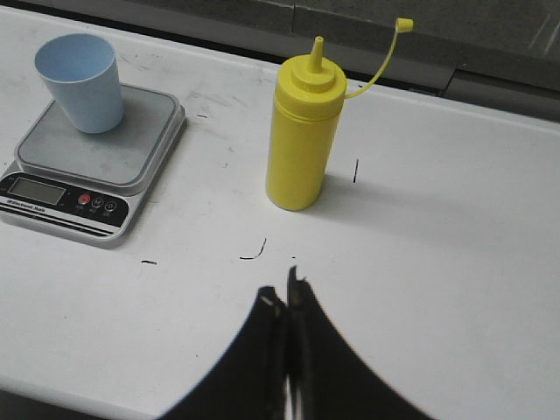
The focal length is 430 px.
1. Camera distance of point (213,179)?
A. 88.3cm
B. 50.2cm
B
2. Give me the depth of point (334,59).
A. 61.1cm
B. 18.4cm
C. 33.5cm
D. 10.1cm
A
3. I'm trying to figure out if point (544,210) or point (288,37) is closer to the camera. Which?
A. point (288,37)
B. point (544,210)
B
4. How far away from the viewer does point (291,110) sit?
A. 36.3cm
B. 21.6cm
A
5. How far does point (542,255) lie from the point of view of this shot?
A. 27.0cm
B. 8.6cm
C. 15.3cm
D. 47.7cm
D
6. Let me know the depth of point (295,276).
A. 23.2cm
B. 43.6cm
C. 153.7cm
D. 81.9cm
B
